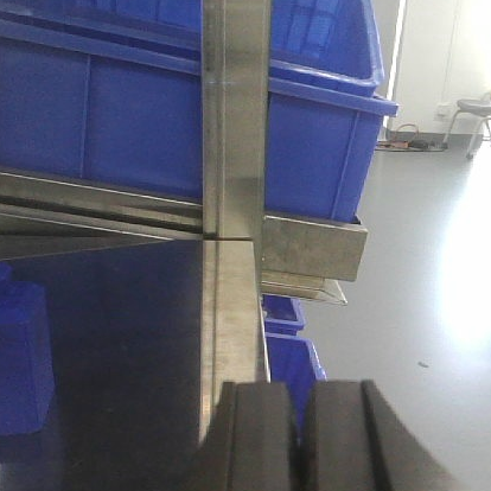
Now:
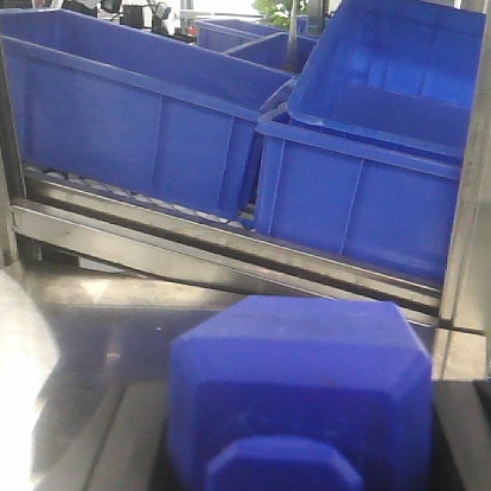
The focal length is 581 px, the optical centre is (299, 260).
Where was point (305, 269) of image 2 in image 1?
[37, 200]
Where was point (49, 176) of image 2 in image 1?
out of view
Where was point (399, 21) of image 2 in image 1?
out of view
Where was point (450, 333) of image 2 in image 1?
[217, 243]
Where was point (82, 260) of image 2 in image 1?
out of view
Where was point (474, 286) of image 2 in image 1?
[234, 187]
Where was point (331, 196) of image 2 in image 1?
[58, 106]
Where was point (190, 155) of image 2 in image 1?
out of view
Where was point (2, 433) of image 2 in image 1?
out of view
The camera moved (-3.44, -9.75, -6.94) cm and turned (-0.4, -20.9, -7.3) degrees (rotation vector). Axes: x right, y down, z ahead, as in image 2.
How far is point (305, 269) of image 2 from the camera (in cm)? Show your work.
Same point in image 1: (37, 200)
Lens distortion: small
Corrected for the turn = (37, 200) rotated by (0.4, 20.9, 7.3) degrees = (273, 184)
Disparity in y = 184 - 269 = -85 px
Pixels from centre = 184 - 260 = -76 px
Depth = (focal length * move down - pixels from centre * move ahead) / disparity = (581 * (-9.75) - (-76) * (-6.94)) / (-85) = (-5664.75 - 527.44) / (-85) = -6192.19 / (-85) = 72.8 cm
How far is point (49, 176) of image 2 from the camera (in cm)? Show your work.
Same point in image 1: out of view, so can't triangulate
Depth by eye ≈ 78.6 cm
